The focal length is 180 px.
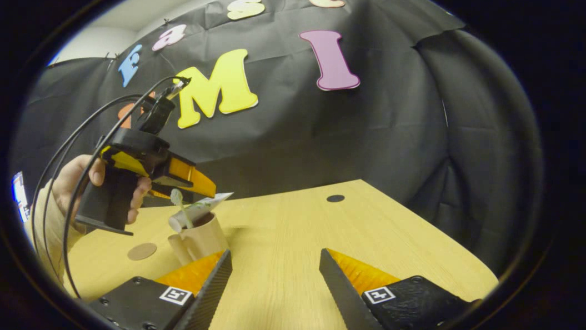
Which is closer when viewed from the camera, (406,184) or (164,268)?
(164,268)

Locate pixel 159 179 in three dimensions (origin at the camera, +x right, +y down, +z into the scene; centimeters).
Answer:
(-16.1, 1.8, 17.1)

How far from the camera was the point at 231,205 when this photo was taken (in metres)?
0.590

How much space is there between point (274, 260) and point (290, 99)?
53.0 cm

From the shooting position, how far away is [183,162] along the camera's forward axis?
197 millimetres

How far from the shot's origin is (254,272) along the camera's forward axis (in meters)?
0.231

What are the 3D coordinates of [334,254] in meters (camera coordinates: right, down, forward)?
(0.035, 0.080, 0.124)

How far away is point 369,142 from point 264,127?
0.367 m

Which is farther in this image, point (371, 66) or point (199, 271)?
point (371, 66)

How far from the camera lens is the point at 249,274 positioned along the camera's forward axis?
0.746ft

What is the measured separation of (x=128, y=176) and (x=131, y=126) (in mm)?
806

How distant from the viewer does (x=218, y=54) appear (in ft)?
1.849

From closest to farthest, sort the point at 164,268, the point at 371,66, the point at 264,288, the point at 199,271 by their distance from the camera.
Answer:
the point at 199,271
the point at 264,288
the point at 164,268
the point at 371,66

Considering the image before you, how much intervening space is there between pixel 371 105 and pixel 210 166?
641mm

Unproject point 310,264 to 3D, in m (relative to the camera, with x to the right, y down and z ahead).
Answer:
(0.032, 0.175, 0.239)

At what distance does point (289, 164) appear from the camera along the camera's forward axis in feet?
2.042

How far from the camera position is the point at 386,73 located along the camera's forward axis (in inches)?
20.01

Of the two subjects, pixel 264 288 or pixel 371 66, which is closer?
pixel 264 288

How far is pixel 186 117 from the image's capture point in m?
0.603

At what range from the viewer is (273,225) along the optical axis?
39.5 cm

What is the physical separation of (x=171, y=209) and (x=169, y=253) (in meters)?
0.396

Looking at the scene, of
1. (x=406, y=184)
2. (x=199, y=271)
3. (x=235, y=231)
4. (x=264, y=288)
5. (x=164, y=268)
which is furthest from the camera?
(x=406, y=184)

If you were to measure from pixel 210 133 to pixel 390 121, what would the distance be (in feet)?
2.143
